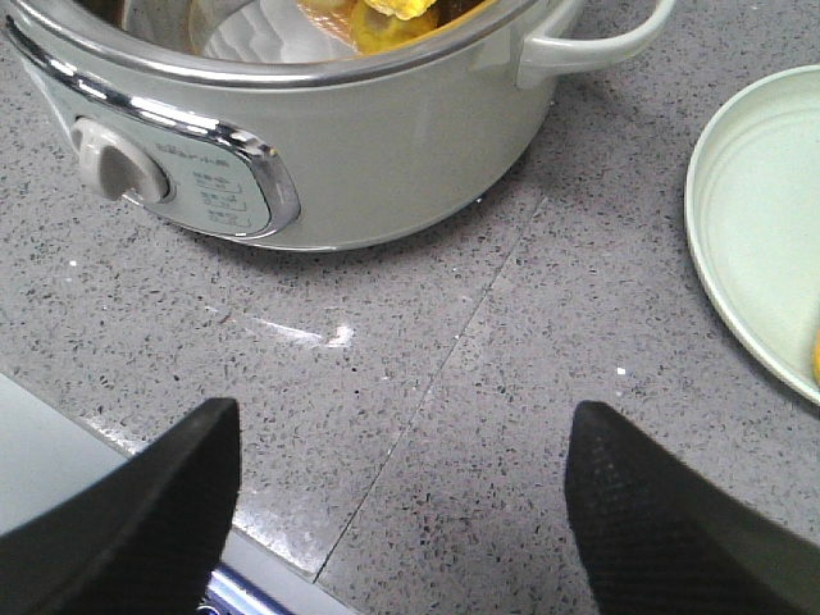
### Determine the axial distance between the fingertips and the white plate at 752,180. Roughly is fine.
23cm

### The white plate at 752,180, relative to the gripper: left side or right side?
right

